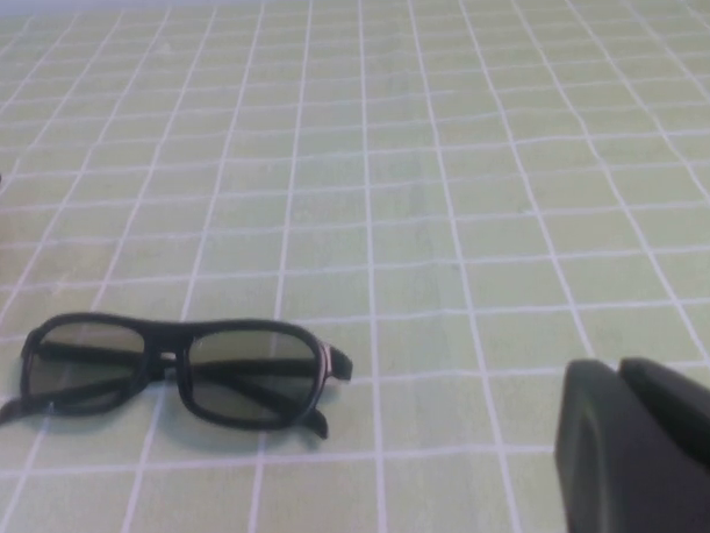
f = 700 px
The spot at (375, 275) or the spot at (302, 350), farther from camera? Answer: the spot at (375, 275)
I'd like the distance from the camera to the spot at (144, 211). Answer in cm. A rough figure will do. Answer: 45 cm
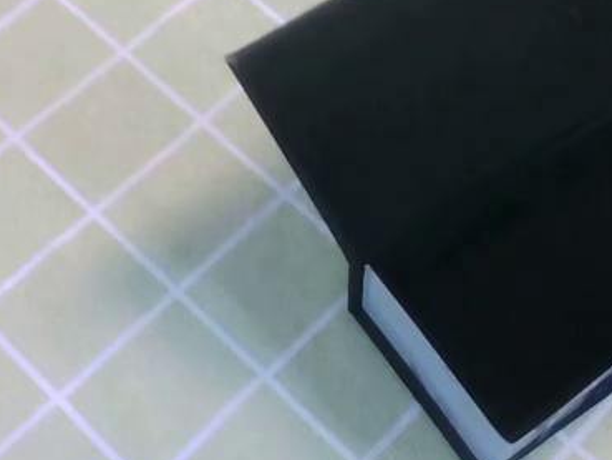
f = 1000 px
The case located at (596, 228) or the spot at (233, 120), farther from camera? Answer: the spot at (233, 120)
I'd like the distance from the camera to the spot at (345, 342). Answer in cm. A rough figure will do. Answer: 31 cm
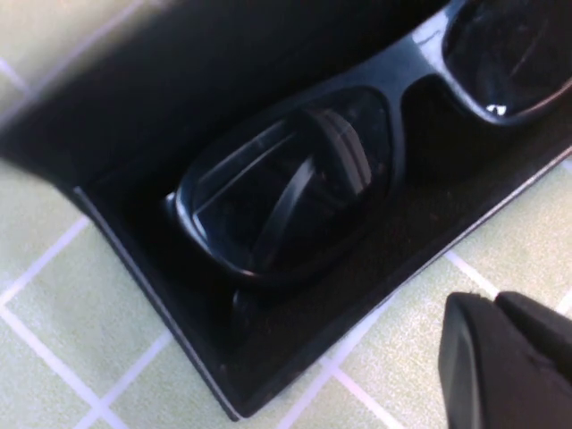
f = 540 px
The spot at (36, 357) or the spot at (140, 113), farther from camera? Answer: the spot at (36, 357)
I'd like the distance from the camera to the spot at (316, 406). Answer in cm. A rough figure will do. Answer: 15 cm
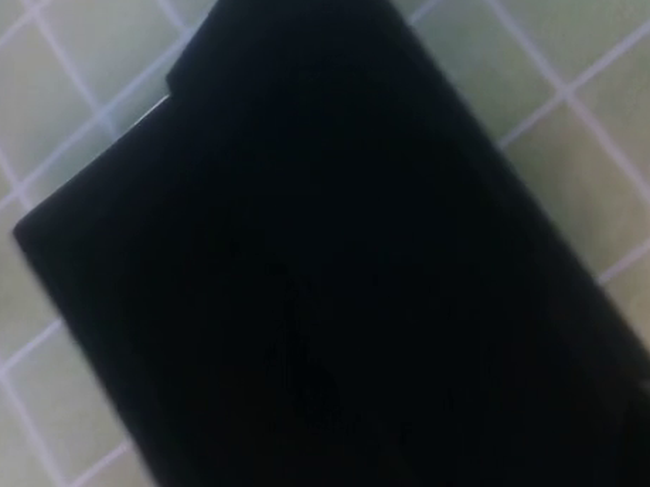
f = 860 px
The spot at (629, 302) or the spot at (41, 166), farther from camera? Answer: the spot at (41, 166)
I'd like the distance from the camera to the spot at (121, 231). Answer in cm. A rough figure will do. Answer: 26 cm
